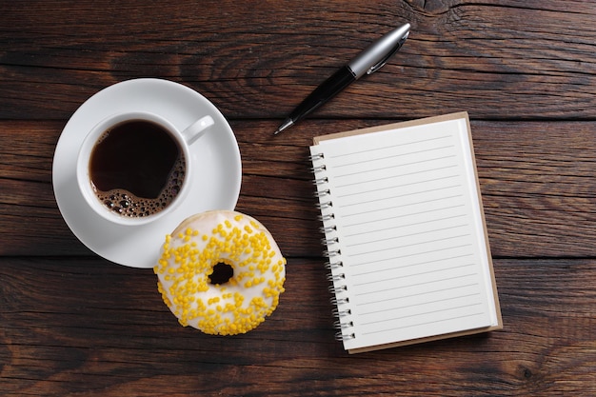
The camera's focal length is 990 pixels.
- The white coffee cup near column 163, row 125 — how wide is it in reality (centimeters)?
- It measures about 8.5 centimeters.
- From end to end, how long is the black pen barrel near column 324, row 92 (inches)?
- Estimated 2.4 inches.
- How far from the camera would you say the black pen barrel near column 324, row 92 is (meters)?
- It's 0.807 meters away.
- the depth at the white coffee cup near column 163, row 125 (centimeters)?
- Maybe 74.5 centimeters.
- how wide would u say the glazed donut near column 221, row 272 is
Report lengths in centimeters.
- That'd be about 9.6 centimeters.
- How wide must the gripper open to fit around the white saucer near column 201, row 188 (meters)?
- Something like 0.146 meters.
